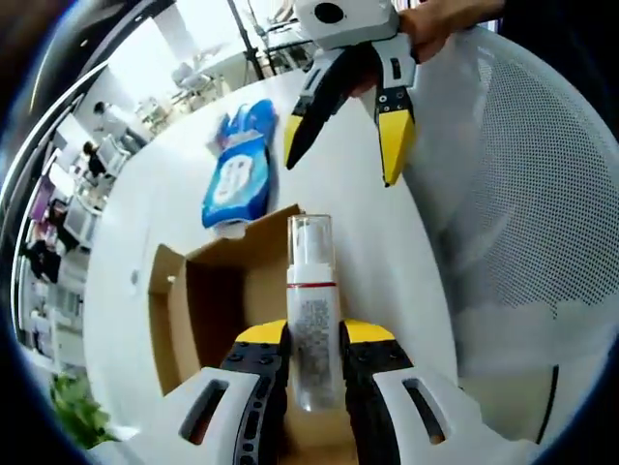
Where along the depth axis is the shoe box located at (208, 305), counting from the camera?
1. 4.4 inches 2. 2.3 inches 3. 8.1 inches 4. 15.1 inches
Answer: 3.
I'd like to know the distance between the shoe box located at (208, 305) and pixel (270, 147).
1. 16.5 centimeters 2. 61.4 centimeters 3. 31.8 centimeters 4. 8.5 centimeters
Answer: 3.
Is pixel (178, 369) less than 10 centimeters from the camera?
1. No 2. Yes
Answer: 1.
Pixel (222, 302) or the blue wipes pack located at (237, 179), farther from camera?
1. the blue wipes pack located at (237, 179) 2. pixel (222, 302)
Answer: 1.
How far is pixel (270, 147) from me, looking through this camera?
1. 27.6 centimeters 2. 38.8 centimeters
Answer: 2.
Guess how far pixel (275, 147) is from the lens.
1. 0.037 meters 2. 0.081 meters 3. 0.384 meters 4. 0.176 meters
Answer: 3.
